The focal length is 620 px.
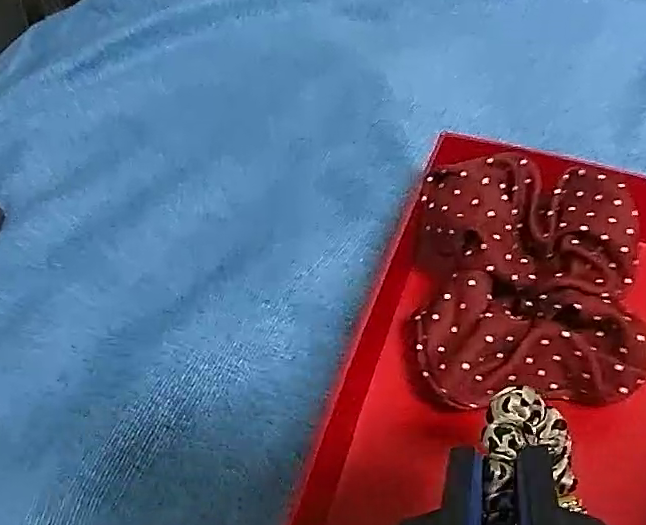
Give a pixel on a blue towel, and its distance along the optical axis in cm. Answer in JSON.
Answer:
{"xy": [156, 139], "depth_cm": 32.0}

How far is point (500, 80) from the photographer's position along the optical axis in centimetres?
33.9

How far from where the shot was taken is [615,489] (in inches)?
6.40

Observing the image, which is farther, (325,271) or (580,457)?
(325,271)

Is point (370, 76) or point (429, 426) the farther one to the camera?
point (370, 76)

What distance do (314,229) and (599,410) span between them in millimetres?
135

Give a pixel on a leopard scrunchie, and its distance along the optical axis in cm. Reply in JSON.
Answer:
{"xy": [526, 429], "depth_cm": 11.7}

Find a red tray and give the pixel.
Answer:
[346,439]

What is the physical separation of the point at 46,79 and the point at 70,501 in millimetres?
296

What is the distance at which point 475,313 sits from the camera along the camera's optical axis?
0.187 m

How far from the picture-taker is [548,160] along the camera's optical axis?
22.7cm

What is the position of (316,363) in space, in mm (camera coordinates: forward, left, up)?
(210, 3, -34)

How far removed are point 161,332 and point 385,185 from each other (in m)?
0.116

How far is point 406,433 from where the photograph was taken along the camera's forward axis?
18.4 centimetres

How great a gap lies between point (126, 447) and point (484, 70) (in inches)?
11.16

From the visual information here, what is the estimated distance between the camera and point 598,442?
0.572ft

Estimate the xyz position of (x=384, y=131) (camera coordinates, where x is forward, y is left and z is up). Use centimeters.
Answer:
(30.0, -2.9, 6.5)

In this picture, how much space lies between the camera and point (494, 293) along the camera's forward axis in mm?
191

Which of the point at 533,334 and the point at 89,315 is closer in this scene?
the point at 533,334

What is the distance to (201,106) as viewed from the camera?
1.104 feet
